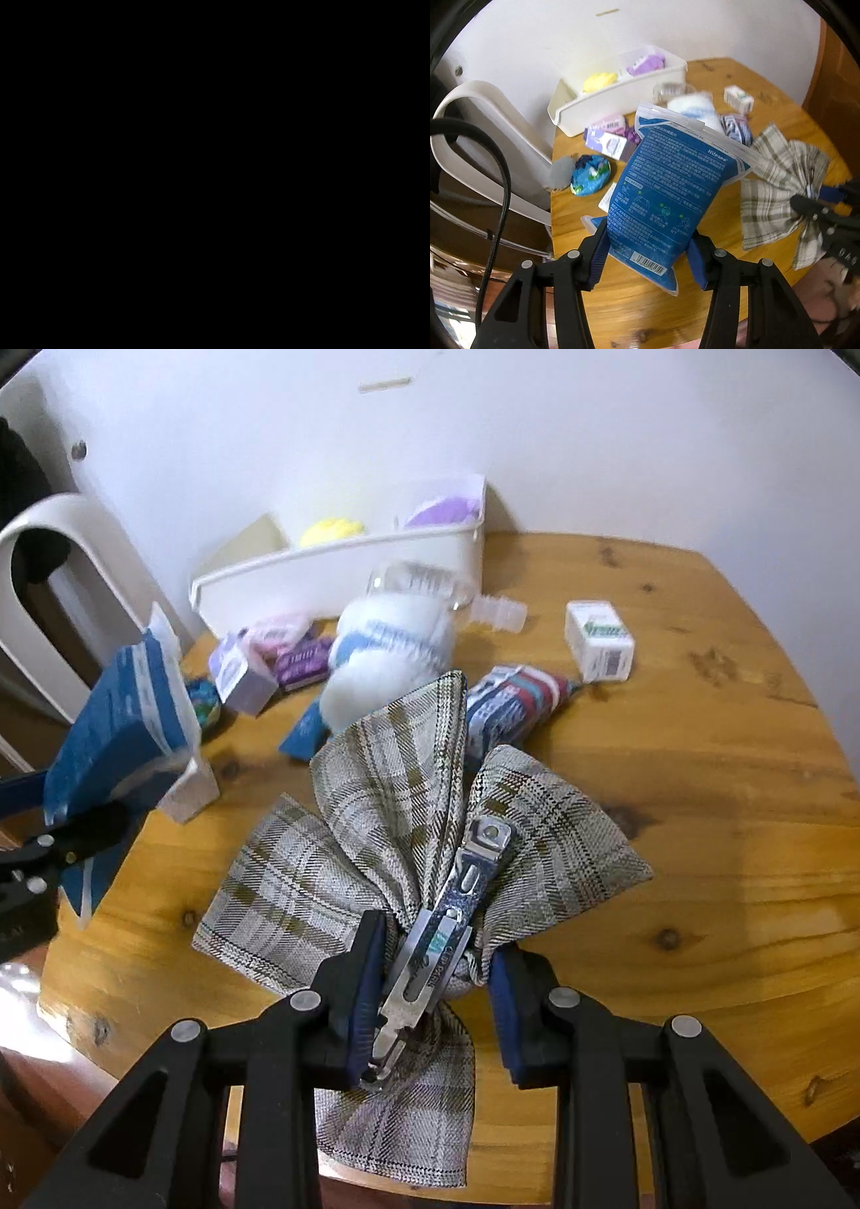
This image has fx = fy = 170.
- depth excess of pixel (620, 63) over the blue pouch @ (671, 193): 36.3 centimeters
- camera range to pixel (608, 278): 19.1 centimeters
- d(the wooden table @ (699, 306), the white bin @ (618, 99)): 37.9 centimeters
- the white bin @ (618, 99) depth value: 30.8 centimeters
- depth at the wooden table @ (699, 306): 15.1 centimeters
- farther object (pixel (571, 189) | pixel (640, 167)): pixel (571, 189)
